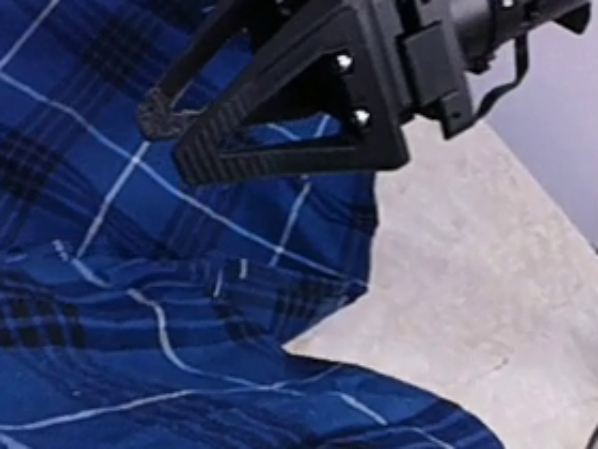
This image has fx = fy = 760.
Which of point (x=304, y=52) and point (x=394, y=251) is at the greater distance from the camera?
=> point (x=394, y=251)
Which of point (x=268, y=125) and point (x=131, y=39) is at the greater distance from the camera?
=> point (x=131, y=39)
Tell me how far into the scene point (x=477, y=411) sits, measured from the camera. In cm, please.
=> 49.8 centimetres
Roughly how far is point (x=304, y=52) from point (x=18, y=60) in the actual scene in cm?
=> 26.8 centimetres
Compute the depth of point (x=18, y=60) in camera coordinates. In cm, please.
=> 43.9 centimetres
